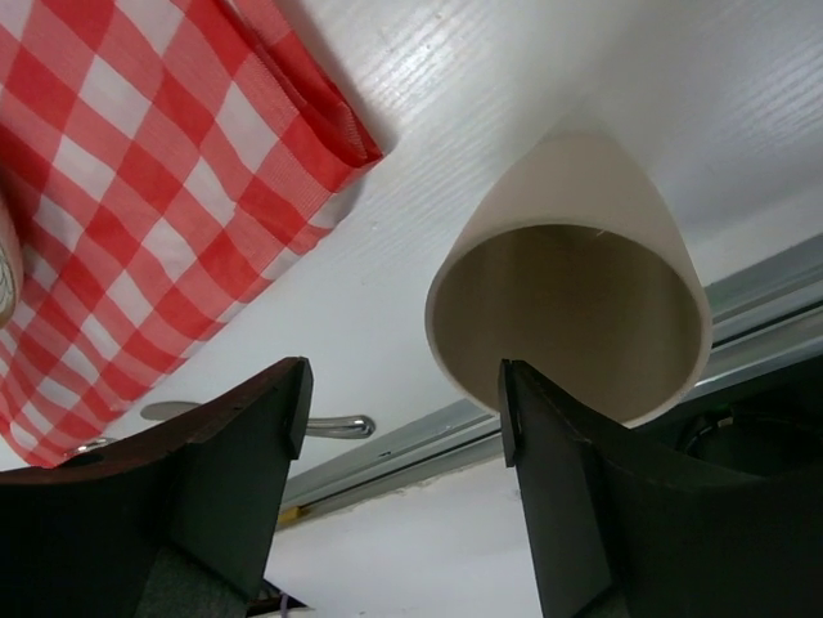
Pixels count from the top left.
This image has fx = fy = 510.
jaw tips to the beige cup at 579,258 forward along the gripper's axis:
0.076 m
hand lateral shift for the beige cup at 579,258:
Right by 0.073 m
